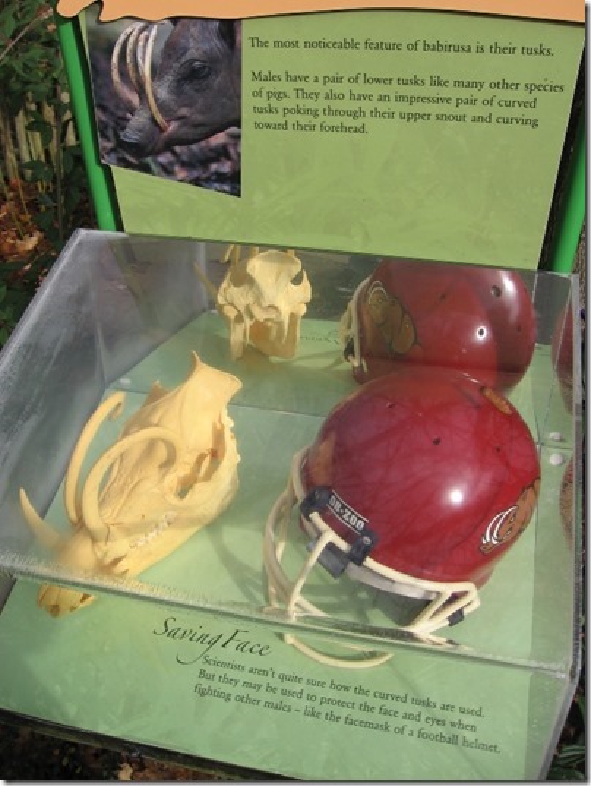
Would the skull with curved tusk at (144, 482) go between two walls 8 centimeters apart? -> No
Please work out how wide the red football helmet at (408, 492) is. In cm, please. Roughly is fine. Answer in a sentence. -> To fit around the red football helmet at (408, 492), the fingers should spread 22 centimeters.
Along the viewing direction, how far away is the red football helmet at (408, 492), in cm? Roughly is fine. Answer in a sentence. -> From the viewpoint of this photo, the red football helmet at (408, 492) is 114 centimeters away.
Tell me the distance between the camera and the skull with curved tusk at (144, 482). In cm, please. Roughly is fine. Answer in a sentence. -> From the look of it, the skull with curved tusk at (144, 482) is 126 centimeters from the camera.
